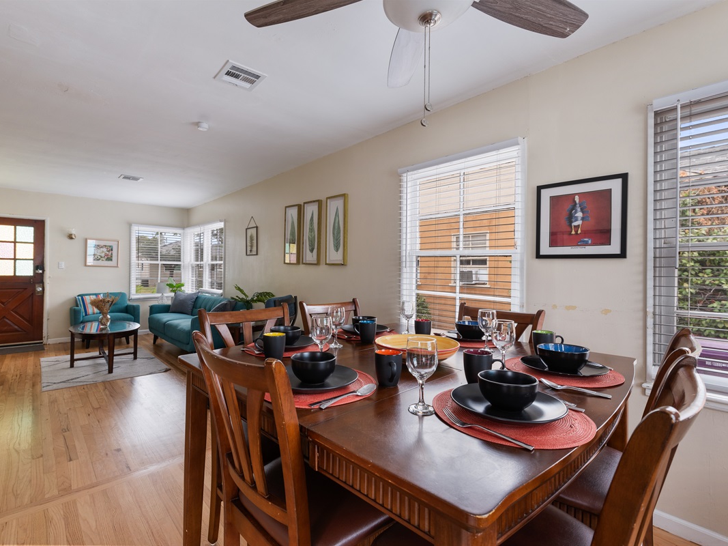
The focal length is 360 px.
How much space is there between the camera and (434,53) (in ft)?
6.79

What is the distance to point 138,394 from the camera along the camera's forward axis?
3.44 meters

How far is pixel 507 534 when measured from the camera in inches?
26.3

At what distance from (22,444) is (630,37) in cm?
449

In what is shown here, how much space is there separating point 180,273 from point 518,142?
6801 mm

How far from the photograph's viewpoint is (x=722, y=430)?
171 centimetres

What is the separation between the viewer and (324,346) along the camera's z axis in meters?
1.44

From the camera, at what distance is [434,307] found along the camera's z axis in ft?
9.40

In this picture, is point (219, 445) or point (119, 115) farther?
point (119, 115)

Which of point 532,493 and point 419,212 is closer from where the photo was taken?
point 532,493

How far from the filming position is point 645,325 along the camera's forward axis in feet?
6.17

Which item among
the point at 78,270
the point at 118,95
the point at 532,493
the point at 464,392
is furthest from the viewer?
the point at 78,270

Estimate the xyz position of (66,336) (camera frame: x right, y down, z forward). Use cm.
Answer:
(-497, 105, 585)

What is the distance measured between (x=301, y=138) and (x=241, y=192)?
2.36 meters

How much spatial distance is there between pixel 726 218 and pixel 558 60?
120 centimetres

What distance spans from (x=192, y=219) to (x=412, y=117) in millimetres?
5612

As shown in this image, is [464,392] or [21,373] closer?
[464,392]

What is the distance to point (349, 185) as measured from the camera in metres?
3.57

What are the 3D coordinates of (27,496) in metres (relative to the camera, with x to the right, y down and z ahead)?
(-1.82, 1.21, 1.89)

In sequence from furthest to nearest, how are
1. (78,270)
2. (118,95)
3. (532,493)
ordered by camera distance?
(78,270) → (118,95) → (532,493)

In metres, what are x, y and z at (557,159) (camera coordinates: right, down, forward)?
(1.13, -0.67, 2.17)

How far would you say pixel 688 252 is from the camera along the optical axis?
70.8 inches

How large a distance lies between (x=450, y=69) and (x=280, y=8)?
4.39 ft
